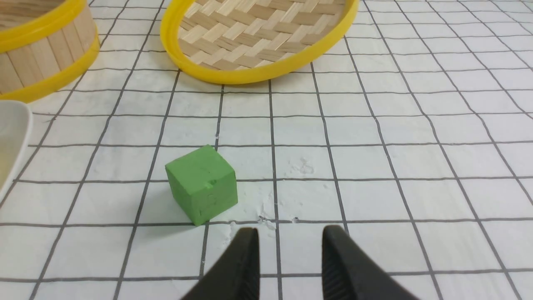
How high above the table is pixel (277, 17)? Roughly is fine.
0.03 m

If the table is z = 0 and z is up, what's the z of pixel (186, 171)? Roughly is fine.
0.04 m

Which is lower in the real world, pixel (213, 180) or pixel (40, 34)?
pixel (213, 180)

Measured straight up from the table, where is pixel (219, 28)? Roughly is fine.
0.02 m

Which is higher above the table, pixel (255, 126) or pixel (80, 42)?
pixel (80, 42)

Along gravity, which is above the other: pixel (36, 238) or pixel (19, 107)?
pixel (19, 107)

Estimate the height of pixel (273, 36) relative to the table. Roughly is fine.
0.02 m

